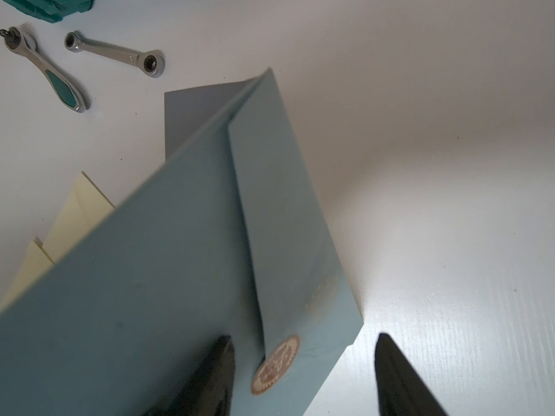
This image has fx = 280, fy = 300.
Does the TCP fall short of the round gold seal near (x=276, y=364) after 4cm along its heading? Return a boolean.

False

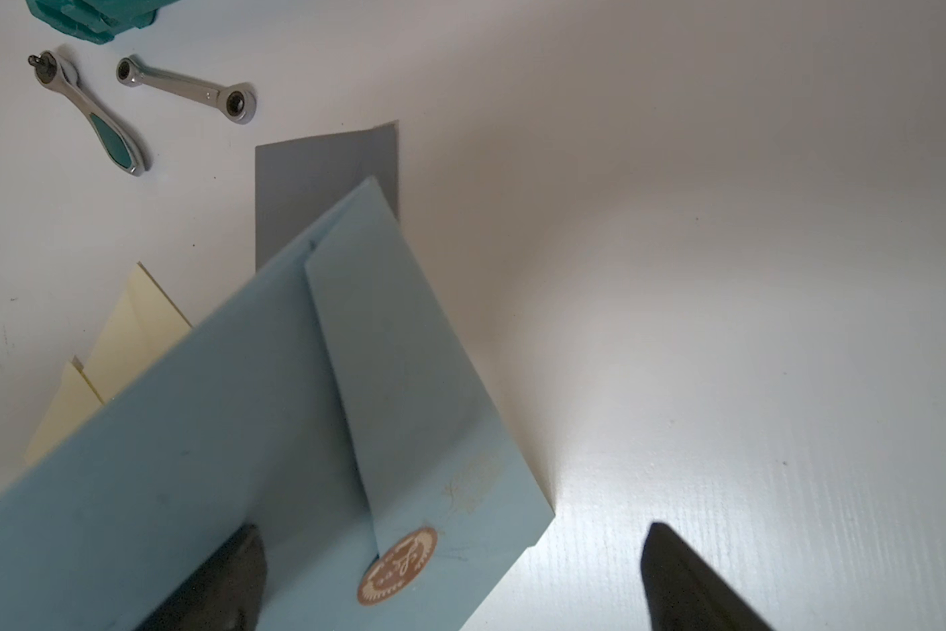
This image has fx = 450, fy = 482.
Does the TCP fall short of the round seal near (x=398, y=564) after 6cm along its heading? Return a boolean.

False

